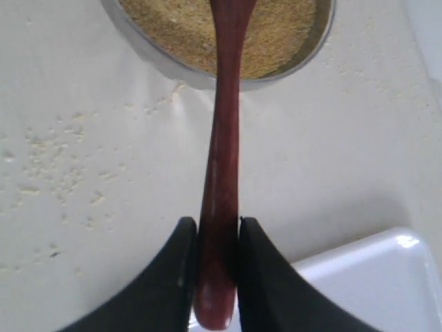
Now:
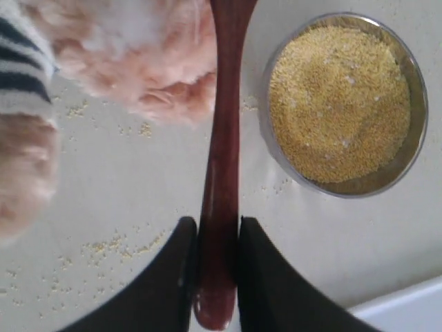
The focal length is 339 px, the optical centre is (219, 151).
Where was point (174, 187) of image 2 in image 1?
out of view
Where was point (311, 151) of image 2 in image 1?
[181, 32]
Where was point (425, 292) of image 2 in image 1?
[355, 257]
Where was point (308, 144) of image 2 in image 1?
[175, 21]
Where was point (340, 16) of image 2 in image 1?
out of view
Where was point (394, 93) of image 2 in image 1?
out of view
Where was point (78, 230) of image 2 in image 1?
out of view
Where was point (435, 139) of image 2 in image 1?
[356, 68]
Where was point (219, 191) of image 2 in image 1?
moved
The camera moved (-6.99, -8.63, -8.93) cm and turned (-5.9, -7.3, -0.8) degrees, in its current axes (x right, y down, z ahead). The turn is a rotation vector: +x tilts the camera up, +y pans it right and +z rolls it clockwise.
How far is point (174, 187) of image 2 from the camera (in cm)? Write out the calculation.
In image 1: out of view, so can't triangulate
Depth ~ 28.9 cm
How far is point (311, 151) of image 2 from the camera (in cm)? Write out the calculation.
In image 1: (181, 32)
Lens distortion: small
Corrected for the turn = (181, 32) rotated by (5.9, 7.3, 0.8) degrees = (226, -8)
Parallax in y = -8 - 151 = -159 px
Pixels from centre = -8 - 151 = -159 px
Depth = (focal length * move down - pixels from centre * move ahead) / parallax = (339 * (-8.63) - (-159) * (-8.93)) / (-159) = (-2925.57 - 1419.87) / (-159) = -4345.44 / (-159) = 27.3 cm
